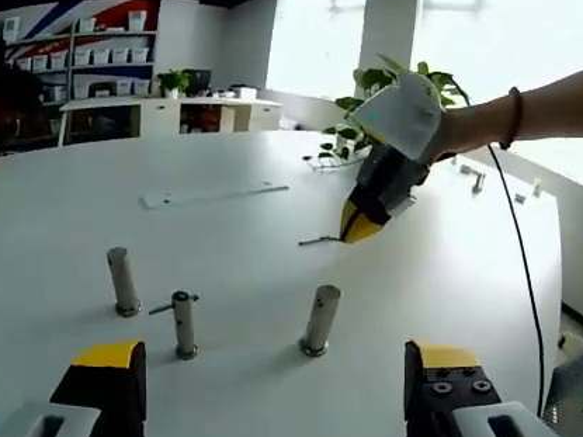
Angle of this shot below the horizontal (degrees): 25
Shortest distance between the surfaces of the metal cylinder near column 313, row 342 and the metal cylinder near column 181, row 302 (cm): 8.6
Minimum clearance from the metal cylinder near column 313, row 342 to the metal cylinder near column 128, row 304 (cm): 14.9
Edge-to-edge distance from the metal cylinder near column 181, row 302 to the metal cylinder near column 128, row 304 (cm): 6.0
